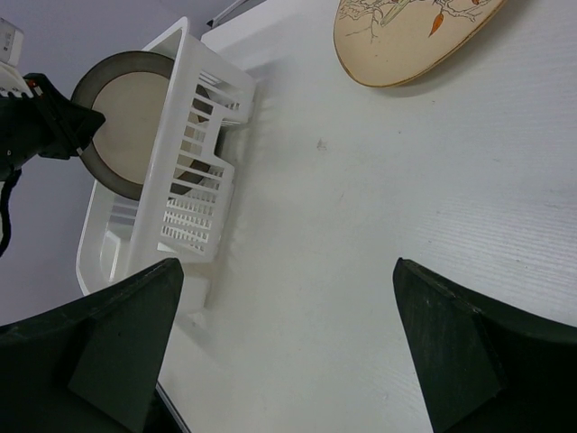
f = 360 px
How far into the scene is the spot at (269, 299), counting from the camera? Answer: 44.4 cm
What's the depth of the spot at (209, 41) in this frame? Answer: 76.0 cm
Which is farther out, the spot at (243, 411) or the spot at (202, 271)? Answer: the spot at (202, 271)
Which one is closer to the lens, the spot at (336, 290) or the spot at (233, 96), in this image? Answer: the spot at (336, 290)
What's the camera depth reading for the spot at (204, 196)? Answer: 53.7 cm
